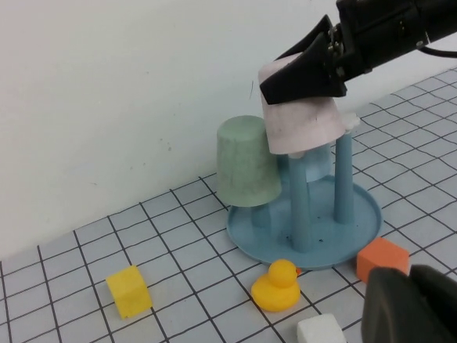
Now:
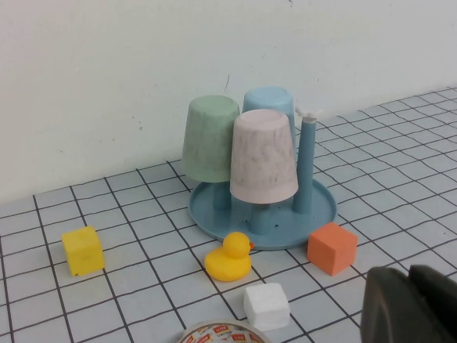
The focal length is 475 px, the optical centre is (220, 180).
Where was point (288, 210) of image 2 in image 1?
[330, 220]
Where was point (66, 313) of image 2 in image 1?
out of view
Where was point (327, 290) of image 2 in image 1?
hidden
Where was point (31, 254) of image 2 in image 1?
[80, 297]
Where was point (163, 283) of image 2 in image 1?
[213, 319]
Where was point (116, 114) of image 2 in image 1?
[144, 140]
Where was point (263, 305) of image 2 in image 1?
[318, 342]
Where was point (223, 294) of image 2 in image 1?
[274, 325]
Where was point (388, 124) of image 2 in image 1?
[425, 107]
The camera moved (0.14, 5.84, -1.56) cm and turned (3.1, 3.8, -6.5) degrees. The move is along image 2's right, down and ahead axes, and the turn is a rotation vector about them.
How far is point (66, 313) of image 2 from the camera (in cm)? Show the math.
In image 1: out of view, so can't triangulate
Estimated depth ≈ 46.3 cm
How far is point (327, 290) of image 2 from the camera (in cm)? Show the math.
In image 1: hidden, so can't triangulate
Estimated depth ≈ 48.5 cm
